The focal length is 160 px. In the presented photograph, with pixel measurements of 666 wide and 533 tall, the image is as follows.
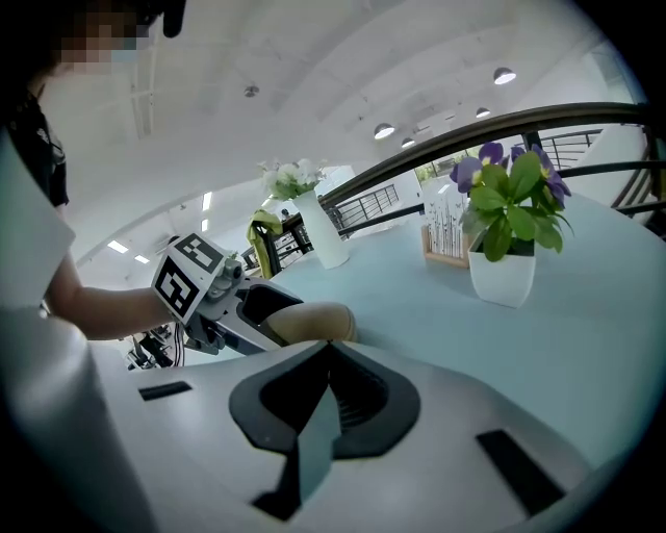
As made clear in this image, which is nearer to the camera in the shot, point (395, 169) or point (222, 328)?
point (222, 328)

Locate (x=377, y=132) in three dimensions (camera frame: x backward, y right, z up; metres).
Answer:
(-3.055, 1.062, 3.147)

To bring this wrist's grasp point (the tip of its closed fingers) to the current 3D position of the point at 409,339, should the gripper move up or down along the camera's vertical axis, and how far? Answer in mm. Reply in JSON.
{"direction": "down", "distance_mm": 34}

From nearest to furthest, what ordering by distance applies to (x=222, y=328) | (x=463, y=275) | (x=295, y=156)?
(x=222, y=328)
(x=463, y=275)
(x=295, y=156)

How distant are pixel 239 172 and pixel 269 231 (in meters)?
2.368

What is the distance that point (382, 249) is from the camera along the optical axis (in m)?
0.444

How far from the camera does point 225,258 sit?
184 millimetres

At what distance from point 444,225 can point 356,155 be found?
564.1 centimetres

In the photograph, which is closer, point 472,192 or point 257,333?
point 472,192

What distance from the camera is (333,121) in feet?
11.529

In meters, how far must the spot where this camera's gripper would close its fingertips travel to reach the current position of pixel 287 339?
0.081

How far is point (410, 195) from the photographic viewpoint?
5.848 meters

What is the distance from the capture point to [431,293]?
0.205 meters

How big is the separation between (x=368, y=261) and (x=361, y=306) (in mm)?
177

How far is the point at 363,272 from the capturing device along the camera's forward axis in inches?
14.55

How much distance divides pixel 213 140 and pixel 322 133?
109.72 inches

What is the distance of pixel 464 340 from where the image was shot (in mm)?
120

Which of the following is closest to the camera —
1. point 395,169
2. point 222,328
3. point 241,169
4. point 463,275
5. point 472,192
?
point 472,192

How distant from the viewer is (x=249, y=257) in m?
2.263

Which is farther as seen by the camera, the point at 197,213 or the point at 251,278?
the point at 197,213

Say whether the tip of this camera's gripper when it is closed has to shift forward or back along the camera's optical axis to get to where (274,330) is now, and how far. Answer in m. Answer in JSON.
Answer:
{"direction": "forward", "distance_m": 0.068}

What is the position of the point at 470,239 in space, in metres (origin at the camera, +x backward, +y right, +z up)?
(-0.194, 0.211, 0.037)

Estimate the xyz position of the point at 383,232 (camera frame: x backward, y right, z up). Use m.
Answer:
(-0.598, 0.199, 0.123)

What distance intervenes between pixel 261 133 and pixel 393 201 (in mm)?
5302

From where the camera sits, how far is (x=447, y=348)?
0.125m

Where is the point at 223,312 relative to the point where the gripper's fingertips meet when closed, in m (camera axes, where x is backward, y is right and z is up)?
(-0.045, -0.116, -0.002)
